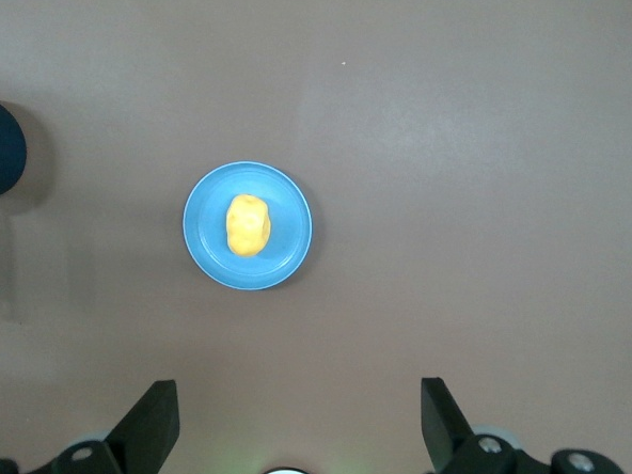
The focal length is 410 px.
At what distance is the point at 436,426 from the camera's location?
0.415 ft

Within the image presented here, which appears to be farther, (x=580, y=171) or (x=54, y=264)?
(x=54, y=264)

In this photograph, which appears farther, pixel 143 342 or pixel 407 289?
pixel 143 342

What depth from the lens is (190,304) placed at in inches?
27.25

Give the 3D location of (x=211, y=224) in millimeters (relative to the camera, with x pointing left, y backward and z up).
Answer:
(163, -654, 19)

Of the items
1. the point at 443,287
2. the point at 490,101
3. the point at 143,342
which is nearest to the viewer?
the point at 490,101

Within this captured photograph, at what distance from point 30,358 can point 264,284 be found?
44.6 centimetres

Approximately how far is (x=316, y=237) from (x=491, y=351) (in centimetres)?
34.4

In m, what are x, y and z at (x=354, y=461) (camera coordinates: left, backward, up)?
(-0.069, -0.721, -0.395)

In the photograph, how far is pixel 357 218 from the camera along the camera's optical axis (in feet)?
2.128

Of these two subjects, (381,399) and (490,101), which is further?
(381,399)

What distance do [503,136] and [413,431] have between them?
0.510 metres

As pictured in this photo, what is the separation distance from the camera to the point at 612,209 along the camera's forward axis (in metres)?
0.619

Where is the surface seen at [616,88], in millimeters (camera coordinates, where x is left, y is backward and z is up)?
(-443, -590, 220)

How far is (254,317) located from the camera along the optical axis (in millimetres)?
688

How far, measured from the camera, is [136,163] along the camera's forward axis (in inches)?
25.90

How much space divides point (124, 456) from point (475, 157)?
0.614 meters

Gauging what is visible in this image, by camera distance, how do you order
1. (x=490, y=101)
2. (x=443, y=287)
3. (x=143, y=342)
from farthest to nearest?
(x=143, y=342) → (x=443, y=287) → (x=490, y=101)

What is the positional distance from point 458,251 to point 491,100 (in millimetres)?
232

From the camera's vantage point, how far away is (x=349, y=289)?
66.9 cm

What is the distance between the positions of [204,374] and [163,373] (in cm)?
7.1

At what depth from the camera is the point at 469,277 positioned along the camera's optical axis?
652 millimetres

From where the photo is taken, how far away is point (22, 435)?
0.757m
